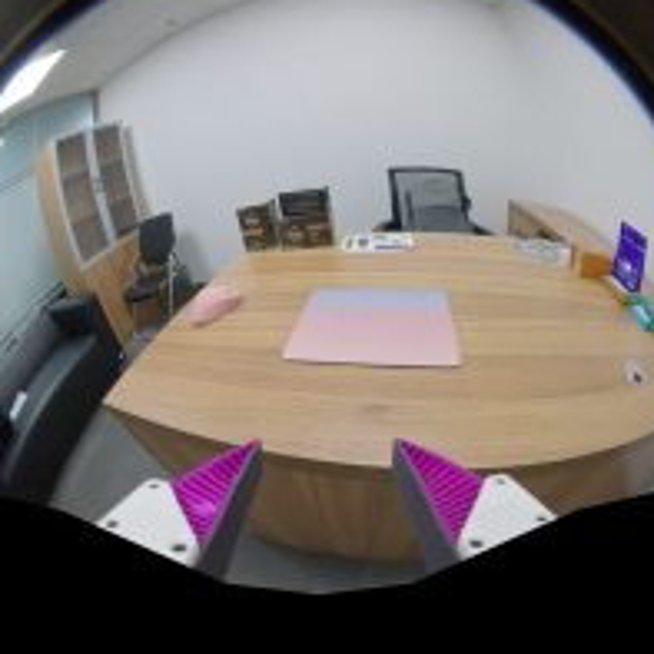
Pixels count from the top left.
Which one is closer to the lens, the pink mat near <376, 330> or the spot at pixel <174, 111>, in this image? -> the pink mat near <376, 330>
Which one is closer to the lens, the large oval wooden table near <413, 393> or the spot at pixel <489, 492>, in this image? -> the spot at pixel <489, 492>
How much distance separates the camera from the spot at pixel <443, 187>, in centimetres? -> 128.1 centimetres
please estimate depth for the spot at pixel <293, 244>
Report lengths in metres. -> 0.814 metres
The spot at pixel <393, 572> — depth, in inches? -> 25.0 inches
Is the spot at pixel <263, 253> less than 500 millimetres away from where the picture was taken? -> no
